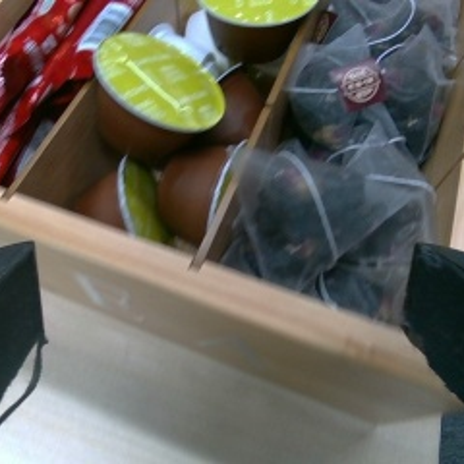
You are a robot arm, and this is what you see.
the maroon paper tag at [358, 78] is the destination; in depth from the camera, the box at [312, 347] goes farther
Sliding the maroon paper tag over to the box at [312, 347] would move it in the image in this vertical direction: down.
To bring the maroon paper tag to the horizontal middle of the image, push it to the left.
Answer: to be horizontally centred in the photo, the box at [312, 347] moves left.
